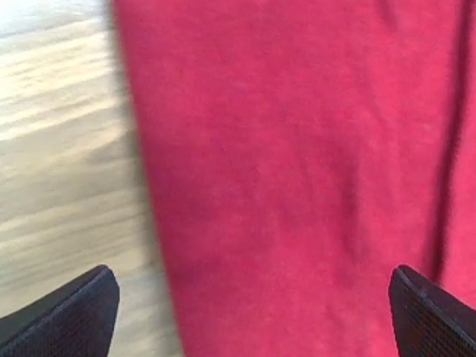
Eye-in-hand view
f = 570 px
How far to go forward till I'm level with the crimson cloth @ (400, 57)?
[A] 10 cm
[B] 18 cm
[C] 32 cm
A
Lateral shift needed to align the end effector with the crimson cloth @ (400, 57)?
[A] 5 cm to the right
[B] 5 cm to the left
A
